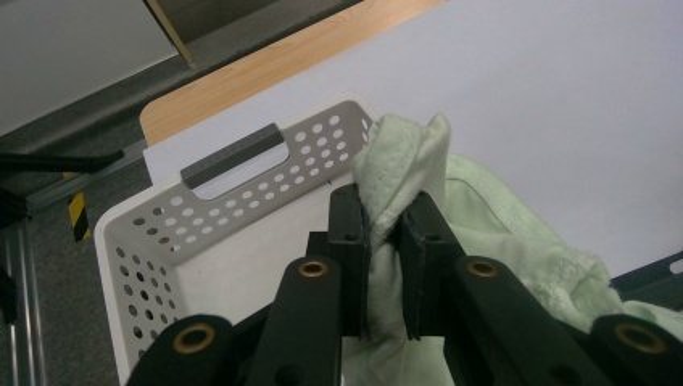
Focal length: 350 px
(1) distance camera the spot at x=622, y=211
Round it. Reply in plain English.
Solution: 28 cm or so.
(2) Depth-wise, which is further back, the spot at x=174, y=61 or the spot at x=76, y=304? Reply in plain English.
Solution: It's the spot at x=174, y=61.
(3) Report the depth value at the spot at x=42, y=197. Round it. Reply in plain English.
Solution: About 112 cm from the camera.
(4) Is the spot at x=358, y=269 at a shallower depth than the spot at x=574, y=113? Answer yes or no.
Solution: Yes.
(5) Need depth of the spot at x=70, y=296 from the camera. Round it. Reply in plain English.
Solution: I'd estimate 97 cm.
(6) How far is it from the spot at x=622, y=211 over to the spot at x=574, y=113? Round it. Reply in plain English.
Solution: 10 cm or so.
